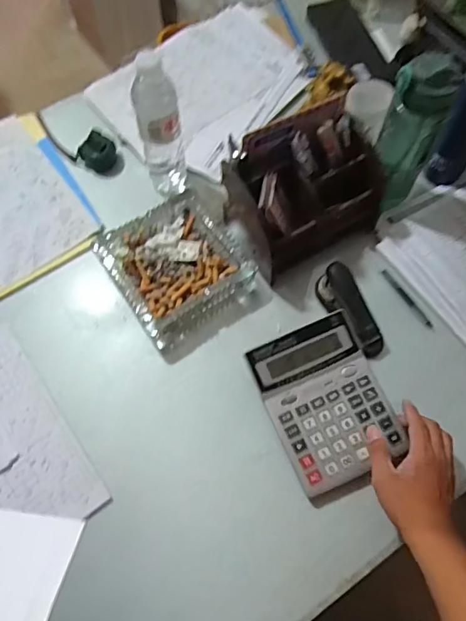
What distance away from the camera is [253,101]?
0.83 meters

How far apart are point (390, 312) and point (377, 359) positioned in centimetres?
7.4

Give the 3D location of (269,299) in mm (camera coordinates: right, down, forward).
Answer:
(53, -16, 701)

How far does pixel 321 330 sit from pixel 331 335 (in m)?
0.01

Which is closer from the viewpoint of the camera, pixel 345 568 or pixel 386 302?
pixel 345 568

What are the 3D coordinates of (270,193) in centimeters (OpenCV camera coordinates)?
(4.8, -15.1, 61.0)

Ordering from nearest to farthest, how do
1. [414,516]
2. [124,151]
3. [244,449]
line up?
[414,516] < [244,449] < [124,151]

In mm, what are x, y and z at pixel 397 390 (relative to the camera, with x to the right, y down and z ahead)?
(224, 109, 644)

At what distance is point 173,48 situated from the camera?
86.9cm

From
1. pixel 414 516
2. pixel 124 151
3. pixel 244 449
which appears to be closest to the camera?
pixel 414 516

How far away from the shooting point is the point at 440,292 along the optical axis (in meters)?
0.68

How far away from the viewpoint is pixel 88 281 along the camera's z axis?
682 mm

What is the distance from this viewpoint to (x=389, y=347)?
0.66 m

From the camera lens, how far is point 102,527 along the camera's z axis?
23.09 inches

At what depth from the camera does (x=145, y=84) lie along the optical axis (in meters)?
0.60

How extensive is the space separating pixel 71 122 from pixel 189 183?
0.851ft

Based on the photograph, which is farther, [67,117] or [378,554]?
[67,117]

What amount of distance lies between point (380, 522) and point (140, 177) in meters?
0.62

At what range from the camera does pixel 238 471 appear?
63.3 cm

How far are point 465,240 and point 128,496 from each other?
1.945ft

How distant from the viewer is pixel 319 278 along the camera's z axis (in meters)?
0.69

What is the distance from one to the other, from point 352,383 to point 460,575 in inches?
9.54

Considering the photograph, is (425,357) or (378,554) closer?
(378,554)
